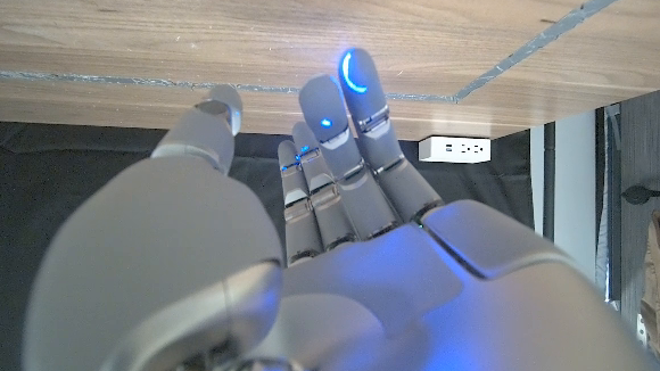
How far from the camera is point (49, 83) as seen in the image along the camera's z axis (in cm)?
35.0

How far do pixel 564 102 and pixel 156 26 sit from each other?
0.486 metres

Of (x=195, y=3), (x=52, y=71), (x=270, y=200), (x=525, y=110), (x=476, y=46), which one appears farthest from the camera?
(x=270, y=200)

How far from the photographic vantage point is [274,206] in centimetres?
58.6

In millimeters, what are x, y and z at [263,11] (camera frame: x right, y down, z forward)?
(-50, -122, 195)

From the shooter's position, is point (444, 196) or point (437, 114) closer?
point (437, 114)

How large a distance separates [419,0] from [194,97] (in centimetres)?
32.9

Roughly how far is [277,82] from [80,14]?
17.3 centimetres

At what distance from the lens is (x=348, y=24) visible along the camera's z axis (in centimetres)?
20.4

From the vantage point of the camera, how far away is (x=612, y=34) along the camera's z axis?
20.2 centimetres

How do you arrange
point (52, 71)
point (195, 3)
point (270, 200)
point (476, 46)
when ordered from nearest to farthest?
point (195, 3)
point (476, 46)
point (52, 71)
point (270, 200)

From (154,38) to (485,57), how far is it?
1.016ft

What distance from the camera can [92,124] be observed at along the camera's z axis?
55.8cm

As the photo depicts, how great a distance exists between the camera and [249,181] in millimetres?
588

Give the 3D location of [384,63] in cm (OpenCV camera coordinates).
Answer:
(5.6, -11.6, 26.0)

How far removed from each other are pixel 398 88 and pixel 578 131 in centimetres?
174.1

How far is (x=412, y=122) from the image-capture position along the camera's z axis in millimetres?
463

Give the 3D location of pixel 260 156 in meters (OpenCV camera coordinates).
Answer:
(-0.161, -0.062, 0.594)

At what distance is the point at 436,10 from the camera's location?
18.5 cm

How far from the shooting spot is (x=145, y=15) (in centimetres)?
20.5

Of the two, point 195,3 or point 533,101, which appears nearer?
point 195,3

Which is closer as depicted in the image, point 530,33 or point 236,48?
point 530,33

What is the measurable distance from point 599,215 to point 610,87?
1623 millimetres
